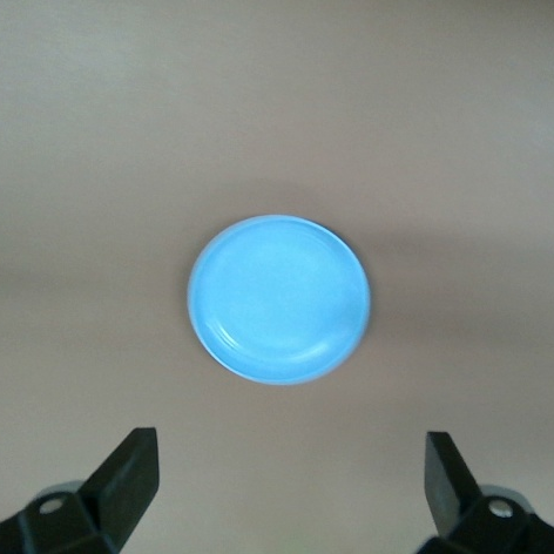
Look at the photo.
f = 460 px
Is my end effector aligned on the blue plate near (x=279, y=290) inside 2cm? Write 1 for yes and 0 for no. 0
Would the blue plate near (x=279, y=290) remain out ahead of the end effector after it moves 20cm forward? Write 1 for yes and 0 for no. 1
